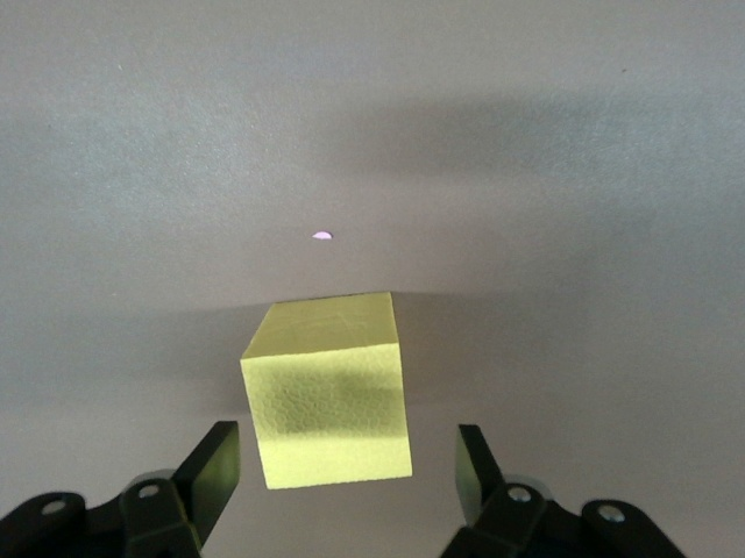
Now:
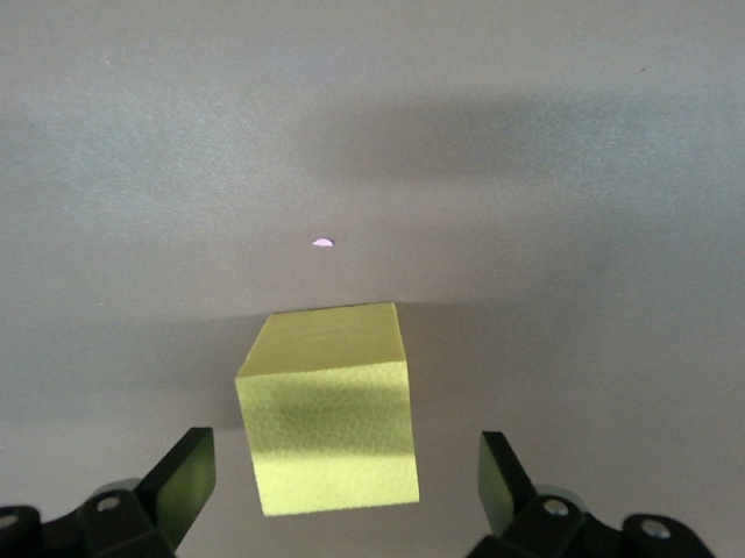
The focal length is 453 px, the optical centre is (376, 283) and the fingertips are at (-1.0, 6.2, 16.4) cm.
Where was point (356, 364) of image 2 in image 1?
[353, 347]
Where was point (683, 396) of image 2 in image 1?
[667, 382]
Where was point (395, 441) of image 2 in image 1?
[388, 418]
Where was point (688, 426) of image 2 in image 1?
[671, 410]
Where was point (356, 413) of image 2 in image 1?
[353, 392]
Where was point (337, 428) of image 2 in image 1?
[335, 406]
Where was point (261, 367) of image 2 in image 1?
[264, 350]
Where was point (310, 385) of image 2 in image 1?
[309, 366]
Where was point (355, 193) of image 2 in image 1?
[353, 189]
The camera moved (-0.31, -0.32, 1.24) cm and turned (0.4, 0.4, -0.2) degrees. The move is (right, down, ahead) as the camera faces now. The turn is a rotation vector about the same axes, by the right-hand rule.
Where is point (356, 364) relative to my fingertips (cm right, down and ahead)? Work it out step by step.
In image 1: (353, 347)
Lens distortion: small
Without the rotation = (353, 347) rotated by (-0.4, -0.4, 0.2) degrees = (350, 350)
Disparity in y = 350 − 364 = -14 px
Pixels from centre = 350 − 283 = 67 px
Depth = (focal length × move down − pixels from centre × move ahead) / disparity = (453 × (-0.32) − 67 × 1.24) / (-14) = (-144.96 − 83.08) / (-14) = -228.04 / (-14) = 16.3 cm
Right of the camera = (x − centre x) × depth / focal length = (356 − 376) × 16.3 / 453 = -0.7 cm
Down from the camera = (y − centre y) × depth / focal length = (364 − 283) × 16.3 / 453 = 2.9 cm
Offset = (right, down, depth) − fingertips = (-0.7, 2.9, 16.3) − (-1.0, 6.2, 16.4) = (0.3, -3.3, -0.1) cm
Between the fingers? no
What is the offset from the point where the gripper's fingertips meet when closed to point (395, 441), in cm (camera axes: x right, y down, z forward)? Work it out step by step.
In image 1: (388, 418)
Lens distortion: small
Without the rotation = (388, 418) rotated by (-0.4, -0.4, 0.2) degrees = (384, 421)
Disparity in y = 421 − 441 = -20 px
Pixels from centre = 421 − 283 = 138 px
Depth = (focal length × move down − pixels from centre × move ahead) / disparity = (453 × (-0.32) − 138 × 1.24) / (-20) = (-144.96 − 171.12) / (-20) = -316.08 / (-20) = 15.8 cm
Right of the camera = (x − centre x) × depth / focal length = (395 − 376) × 15.8 / 453 = 0.7 cm
Down from the camera = (y − centre y) × depth / focal length = (441 − 283) × 15.8 / 453 = 5.5 cm
Offset = (right, down, depth) − fingertips = (0.7, 5.5, 15.8) − (-1.0, 6.2, 16.4) = (1.7, -0.7, -0.6) cm
Between the fingers? yes
